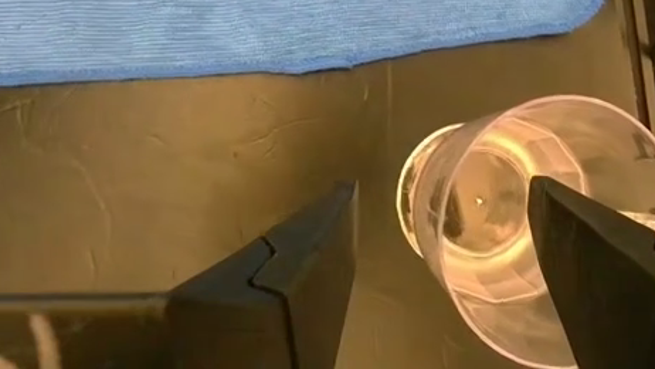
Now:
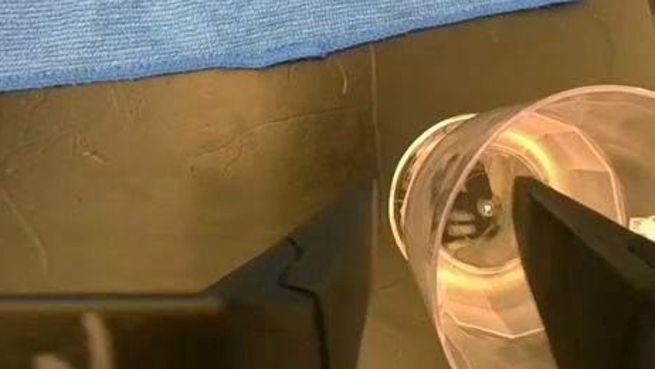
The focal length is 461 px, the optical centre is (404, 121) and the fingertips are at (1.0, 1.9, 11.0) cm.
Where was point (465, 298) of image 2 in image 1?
[459, 274]
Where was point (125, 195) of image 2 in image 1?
[179, 172]
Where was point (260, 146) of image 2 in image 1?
[292, 140]
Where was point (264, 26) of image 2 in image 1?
[302, 40]
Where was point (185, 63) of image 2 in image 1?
[236, 66]
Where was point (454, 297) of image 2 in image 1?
[452, 274]
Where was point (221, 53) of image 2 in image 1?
[266, 60]
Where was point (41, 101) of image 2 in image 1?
[118, 91]
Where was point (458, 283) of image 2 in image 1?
[454, 262]
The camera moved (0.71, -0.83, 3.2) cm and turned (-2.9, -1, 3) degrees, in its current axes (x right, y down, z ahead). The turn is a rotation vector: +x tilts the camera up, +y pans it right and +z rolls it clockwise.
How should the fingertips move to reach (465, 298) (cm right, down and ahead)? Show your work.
Match in image 1: (459, 274)
Lens distortion: small
Corrected for the turn = (459, 274) rotated by (2.9, 1, -3) degrees = (474, 246)
Disparity in y = 246 − 298 = -52 px
Pixels from centre = 246 − 121 = 125 px
Depth = (focal length × move down − pixels from centre × move ahead) ÷ disparity = (461 × (-0.83) − 125 × 3.2) ÷ (-52) = (-382.63 − 400) ÷ (-52) = -782.63 ÷ (-52) = 15.1 cm
Right of the camera = (x − centre x) × depth ÷ focal length = (465 − 404) × 15.1 ÷ 461 = 2.0 cm
Down from the camera = (y − centre y) × depth ÷ focal length = (298 − 121) × 15.1 ÷ 461 = 5.8 cm
From the fingertips = (right, down, depth) − fingertips = (2.0, 5.8, 15.1) − (1.0, 1.9, 11.0) = (1.0, 3.9, 4.1) cm
Between the fingers? no
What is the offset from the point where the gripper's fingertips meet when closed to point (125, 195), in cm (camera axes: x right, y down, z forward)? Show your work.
Match in image 1: (179, 172)
Lens distortion: small
Corrected for the turn = (179, 172) rotated by (2.9, 1, -3) degrees = (192, 160)
Disparity in x = 192 − 125 = 67 px
Pixels from centre = 192 − 404 = -212 px
Depth = (focal length × move right − pixels from centre × move ahead) ÷ disparity = (461 × 0.71 − (-212) × 3.2) ÷ 67 = (327.31 − (-678.4)) ÷ 67 = 1005.71 ÷ 67 = 15.0 cm
Right of the camera = (x − centre x) × depth ÷ focal length = (125 − 404) × 15.0 ÷ 461 = -9.1 cm
Down from the camera = (y − centre y) × depth ÷ focal length = (195 − 121) × 15.0 ÷ 461 = 2.4 cm
From the fingertips = (right, down, depth) − fingertips = (-9.1, 2.4, 15.0) − (1.0, 1.9, 11.0) = (-10.1, 0.5, 4.0) cm
Between the fingers? no
